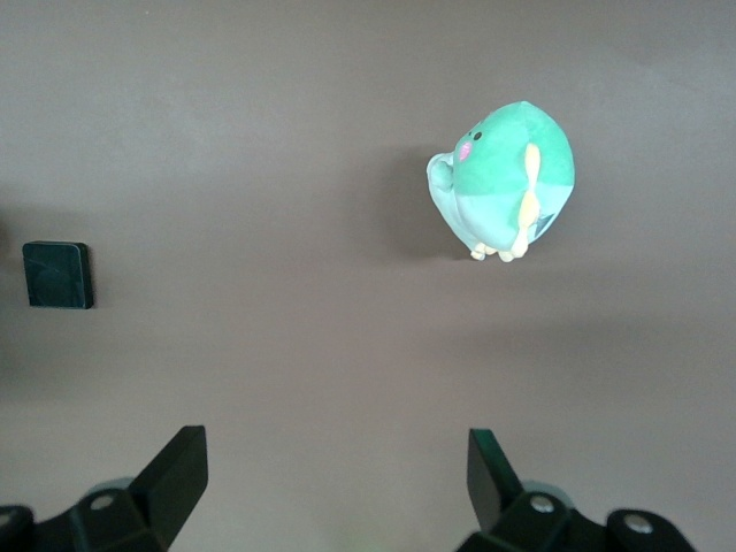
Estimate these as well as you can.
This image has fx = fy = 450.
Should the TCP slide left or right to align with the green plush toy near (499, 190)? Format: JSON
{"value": "right"}
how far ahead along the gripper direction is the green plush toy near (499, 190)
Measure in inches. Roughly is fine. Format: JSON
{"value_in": 9}
